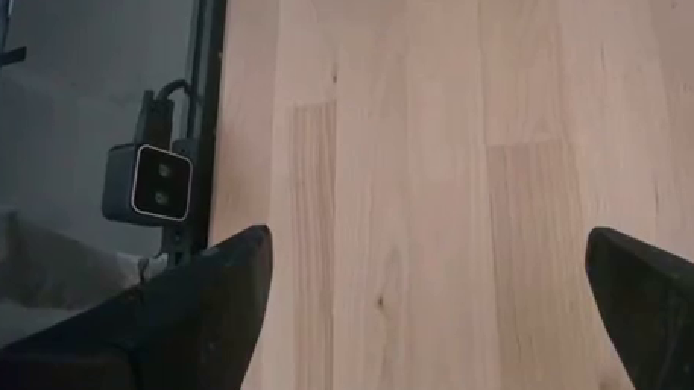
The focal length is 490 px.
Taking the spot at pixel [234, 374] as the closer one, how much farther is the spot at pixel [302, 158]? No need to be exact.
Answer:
Approximately 0.23 m.
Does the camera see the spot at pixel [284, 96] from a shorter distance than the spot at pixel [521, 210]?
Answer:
No.
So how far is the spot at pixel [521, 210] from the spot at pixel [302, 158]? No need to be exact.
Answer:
Approximately 0.14 m.
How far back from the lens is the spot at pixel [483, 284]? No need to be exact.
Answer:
Approximately 0.26 m.
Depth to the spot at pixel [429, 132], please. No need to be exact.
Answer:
Approximately 0.29 m.
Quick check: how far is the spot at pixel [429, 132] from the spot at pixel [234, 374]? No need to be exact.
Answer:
Approximately 0.22 m.
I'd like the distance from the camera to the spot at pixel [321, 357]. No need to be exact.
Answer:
Approximately 0.29 m.
